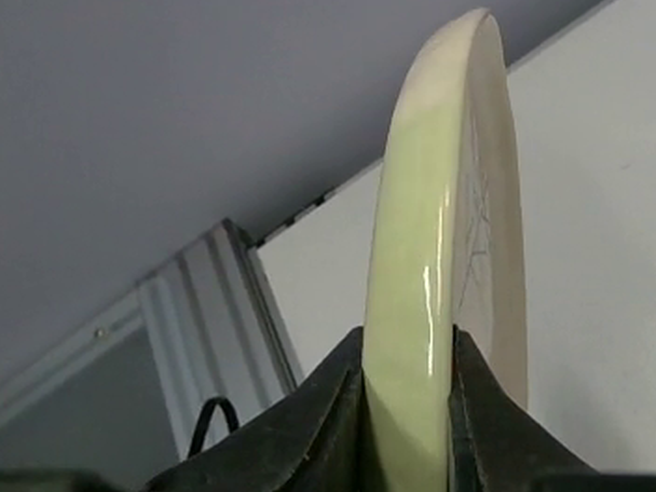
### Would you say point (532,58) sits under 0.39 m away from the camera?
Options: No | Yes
No

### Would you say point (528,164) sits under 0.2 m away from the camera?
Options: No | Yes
No

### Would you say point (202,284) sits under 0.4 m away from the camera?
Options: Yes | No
No

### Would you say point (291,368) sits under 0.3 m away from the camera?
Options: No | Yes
No

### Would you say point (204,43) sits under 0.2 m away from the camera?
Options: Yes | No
No

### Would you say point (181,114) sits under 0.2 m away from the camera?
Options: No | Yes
No

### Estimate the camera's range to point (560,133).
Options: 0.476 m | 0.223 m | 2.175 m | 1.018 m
0.476 m

